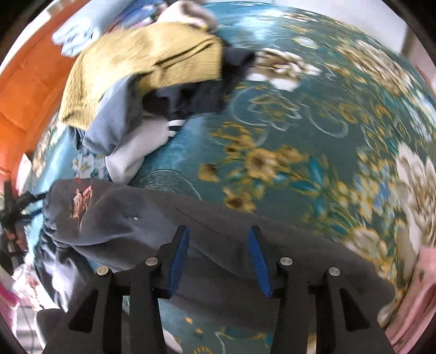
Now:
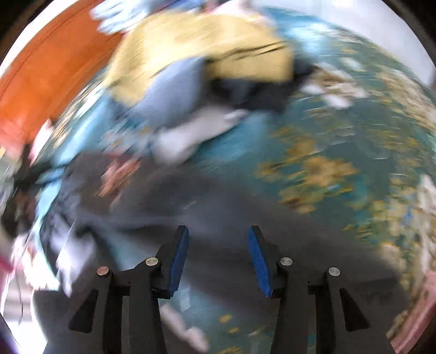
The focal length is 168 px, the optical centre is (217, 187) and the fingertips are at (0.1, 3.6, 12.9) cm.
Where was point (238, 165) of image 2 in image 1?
[181, 171]
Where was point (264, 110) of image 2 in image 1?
[202, 110]
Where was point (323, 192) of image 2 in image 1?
[272, 184]
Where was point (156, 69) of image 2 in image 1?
[98, 94]
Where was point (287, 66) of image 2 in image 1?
[214, 63]
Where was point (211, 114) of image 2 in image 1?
[150, 127]
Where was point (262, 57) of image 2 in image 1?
[190, 59]
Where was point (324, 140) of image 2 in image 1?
[272, 128]
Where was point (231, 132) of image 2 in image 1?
[173, 140]
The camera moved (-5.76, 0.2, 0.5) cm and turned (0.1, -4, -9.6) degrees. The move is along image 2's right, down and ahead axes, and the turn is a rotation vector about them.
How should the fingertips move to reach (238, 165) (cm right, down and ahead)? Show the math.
Match in image 1: (181, 171)
Lens distortion: small
Corrected for the turn = (181, 171) rotated by (-0.1, 4, 9.6) degrees = (196, 167)
Shift in x = 196 - 238 = -42 px
Pixels from centre = 196 - 217 = -21 px
Depth = (focal length × move right - pixels from centre × move ahead) / shift = (168 × (-5.76) - (-21) × 0.5) / (-42) = (-967.68 - (-10.5)) / (-42) = -957.18 / (-42) = 22.8 cm
Right of the camera = (x - centre x) × depth / focal length = (238 - 217) × 22.8 / 168 = 2.9 cm
Down from the camera = (y - centre y) × depth / focal length = (165 - 187) × 22.8 / 168 = -3.0 cm
Offset = (right, down, depth) - fingertips = (2.9, -3.0, 22.8) - (0.1, 3.6, 12.9) = (2.8, -6.6, 9.9) cm
Would closing now pinch that exact spot? no
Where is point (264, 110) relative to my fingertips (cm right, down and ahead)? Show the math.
Match in image 1: (202, 110)
Lens distortion: too large to triangulate
Depth ≈ 23.8 cm
Right of the camera ≈ 7.4 cm
Down from the camera ≈ -12.2 cm
Offset = (right, down, depth) - fingertips = (7.4, -12.2, 23.8) - (0.1, 3.6, 12.9) = (7.3, -15.8, 10.9) cm
Would closing now pinch that exact spot? no
